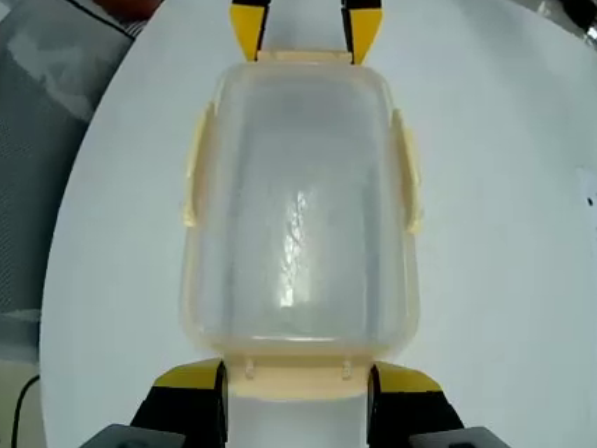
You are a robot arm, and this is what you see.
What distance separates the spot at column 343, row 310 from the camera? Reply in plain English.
Seen from the camera, the spot at column 343, row 310 lies at a depth of 16.2 centimetres.
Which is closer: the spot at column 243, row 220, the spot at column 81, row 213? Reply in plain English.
Checking the spot at column 243, row 220 against the spot at column 81, row 213, the one with less depth is the spot at column 243, row 220.
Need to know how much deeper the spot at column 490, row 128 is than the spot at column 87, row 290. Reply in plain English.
The range offset of the spot at column 490, row 128 beyond the spot at column 87, row 290 is 4.5 centimetres.
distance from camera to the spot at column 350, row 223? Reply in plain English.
By my estimate, the spot at column 350, row 223 is 18.2 centimetres from the camera.
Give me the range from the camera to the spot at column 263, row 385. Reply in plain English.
By my estimate, the spot at column 263, row 385 is 10.9 centimetres from the camera.
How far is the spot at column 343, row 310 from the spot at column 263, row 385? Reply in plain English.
Measured in 3D, the distance from the spot at column 343, row 310 to the spot at column 263, row 385 is 6.9 centimetres.
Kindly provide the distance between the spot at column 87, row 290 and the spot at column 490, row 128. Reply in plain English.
The spot at column 87, row 290 and the spot at column 490, row 128 sit about 40.6 centimetres from each other.
